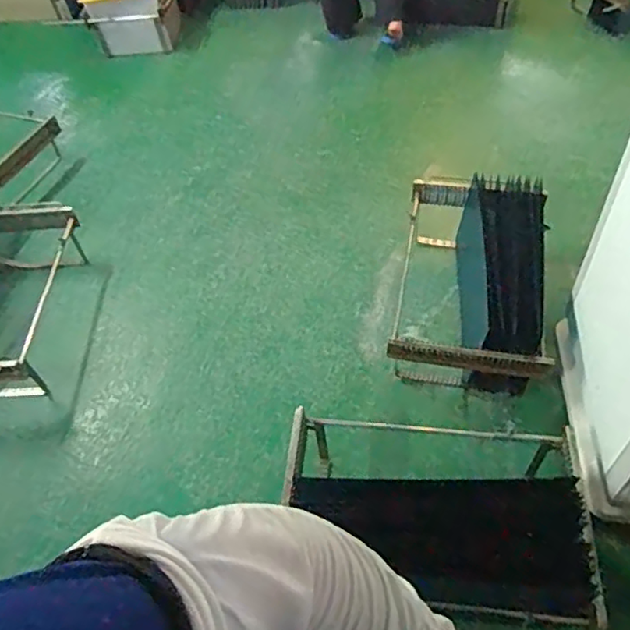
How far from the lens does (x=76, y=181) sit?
2.486 meters

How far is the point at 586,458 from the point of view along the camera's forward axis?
1507 millimetres

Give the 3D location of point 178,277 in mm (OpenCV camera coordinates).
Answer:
(-488, -136, 2143)

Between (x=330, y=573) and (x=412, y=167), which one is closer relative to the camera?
(x=330, y=573)

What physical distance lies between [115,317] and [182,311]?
23.5 cm

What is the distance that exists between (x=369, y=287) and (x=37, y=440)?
3.790 ft

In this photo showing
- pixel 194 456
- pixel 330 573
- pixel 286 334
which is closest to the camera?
pixel 330 573

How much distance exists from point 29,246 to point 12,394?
2.121 feet

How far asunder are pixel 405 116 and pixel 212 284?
4.119 feet

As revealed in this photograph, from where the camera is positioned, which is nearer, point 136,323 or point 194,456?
point 194,456

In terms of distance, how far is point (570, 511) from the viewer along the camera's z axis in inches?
50.84

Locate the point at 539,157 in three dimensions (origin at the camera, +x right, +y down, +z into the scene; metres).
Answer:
(0.895, -0.630, 2.385)

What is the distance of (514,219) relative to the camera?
175.3 centimetres

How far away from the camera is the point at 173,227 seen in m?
2.303

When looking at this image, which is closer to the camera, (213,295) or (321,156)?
(213,295)

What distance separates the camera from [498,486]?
4.493 ft

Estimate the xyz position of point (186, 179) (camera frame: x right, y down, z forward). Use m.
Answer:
(-0.531, -0.560, 2.475)

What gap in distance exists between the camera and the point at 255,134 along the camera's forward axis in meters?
2.649

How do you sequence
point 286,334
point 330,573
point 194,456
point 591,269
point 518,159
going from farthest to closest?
point 518,159 → point 286,334 → point 194,456 → point 591,269 → point 330,573

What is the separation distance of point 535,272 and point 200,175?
4.763ft

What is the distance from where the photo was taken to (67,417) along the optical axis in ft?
5.992

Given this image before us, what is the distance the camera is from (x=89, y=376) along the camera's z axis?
75.01 inches

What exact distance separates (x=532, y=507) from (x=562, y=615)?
0.214 metres
